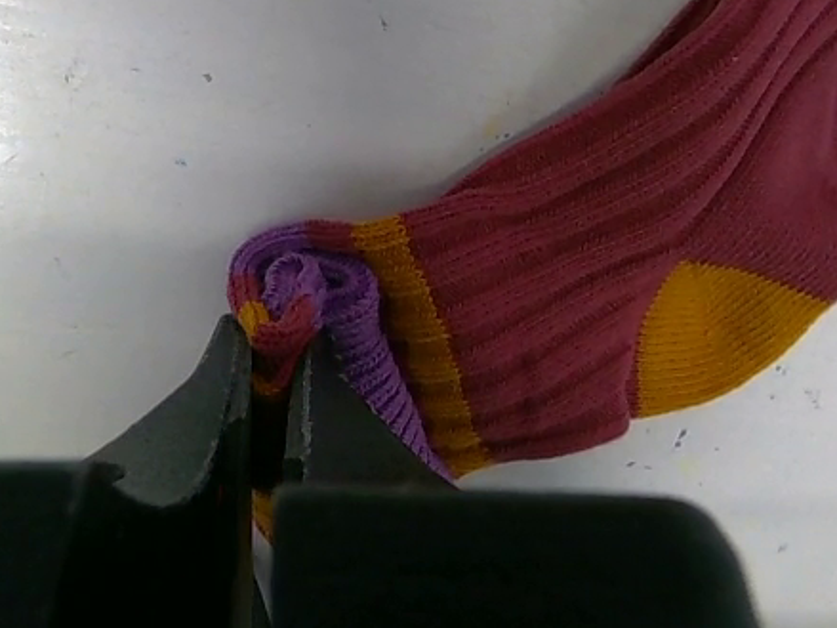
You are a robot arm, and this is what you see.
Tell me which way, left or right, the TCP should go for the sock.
right
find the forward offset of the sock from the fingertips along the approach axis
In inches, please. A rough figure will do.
1 inch
